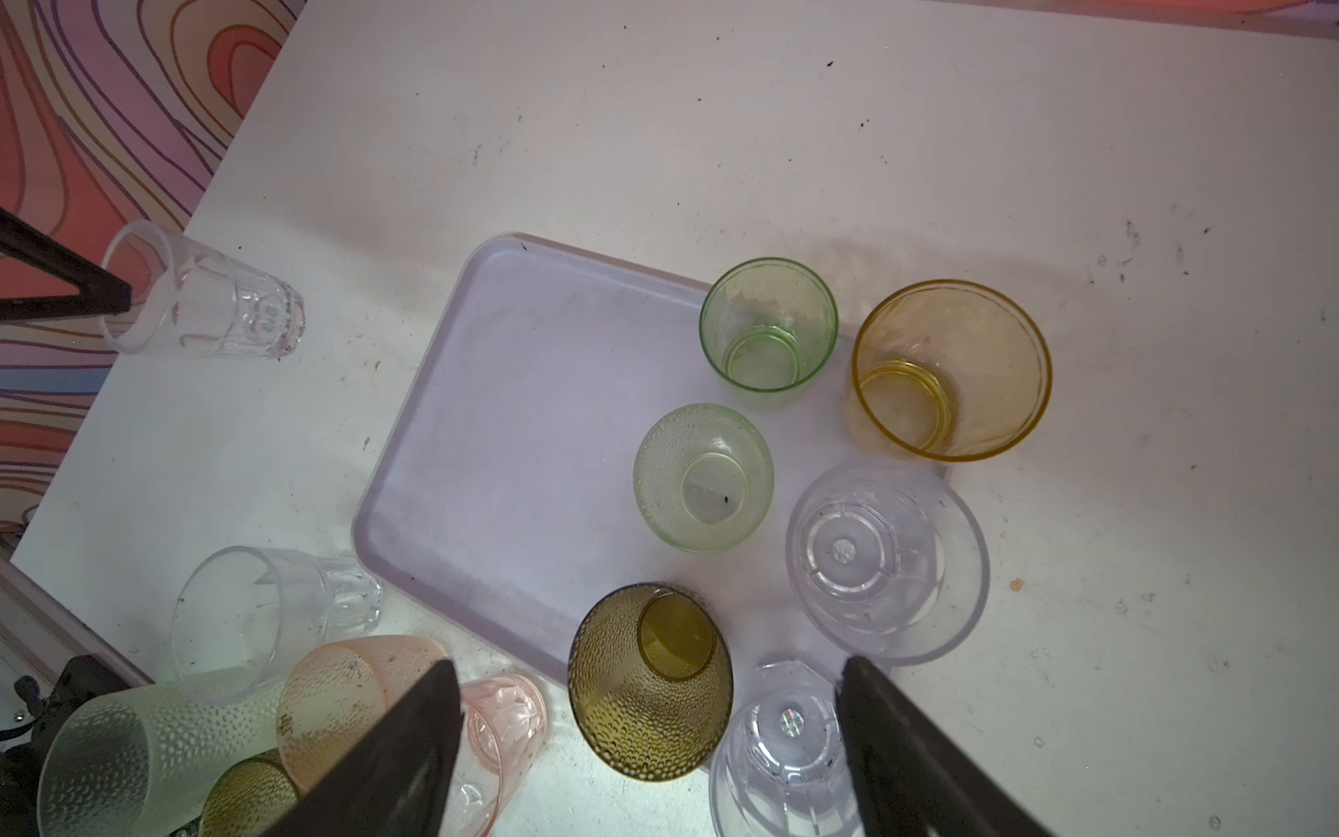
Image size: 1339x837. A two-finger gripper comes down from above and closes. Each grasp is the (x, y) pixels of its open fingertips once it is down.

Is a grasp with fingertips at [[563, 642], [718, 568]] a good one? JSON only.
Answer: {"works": true}

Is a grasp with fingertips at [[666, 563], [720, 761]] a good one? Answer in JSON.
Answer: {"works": true}

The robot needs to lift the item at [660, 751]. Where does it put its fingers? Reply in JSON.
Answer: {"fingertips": [[613, 571], [748, 716]]}

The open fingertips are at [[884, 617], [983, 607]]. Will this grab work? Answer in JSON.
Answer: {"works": false, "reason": "finger_hits_object"}

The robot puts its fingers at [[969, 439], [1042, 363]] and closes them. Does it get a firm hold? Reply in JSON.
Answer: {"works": false, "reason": "finger_hits_object"}

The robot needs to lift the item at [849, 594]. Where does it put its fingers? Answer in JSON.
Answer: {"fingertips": [[825, 440], [977, 500]]}

